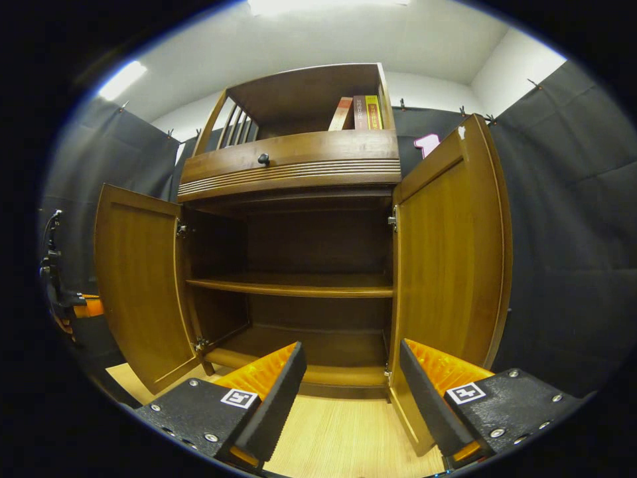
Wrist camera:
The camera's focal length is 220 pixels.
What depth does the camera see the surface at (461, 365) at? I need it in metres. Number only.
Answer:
0.079
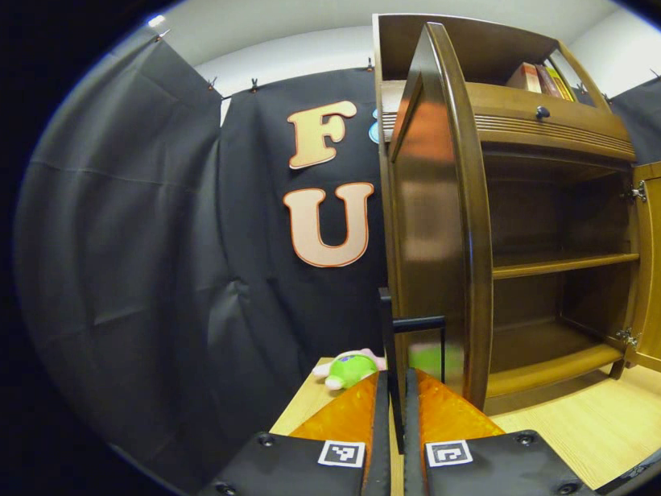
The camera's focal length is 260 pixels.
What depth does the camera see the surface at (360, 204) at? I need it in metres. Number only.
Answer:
0.896
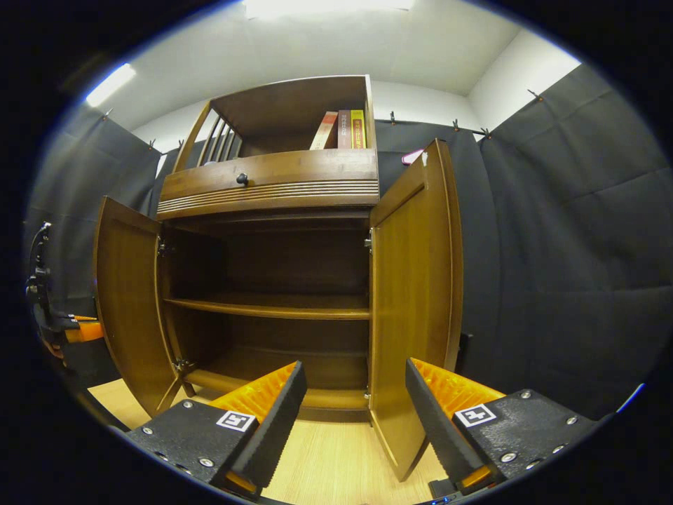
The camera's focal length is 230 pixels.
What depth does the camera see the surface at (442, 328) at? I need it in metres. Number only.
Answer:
0.153
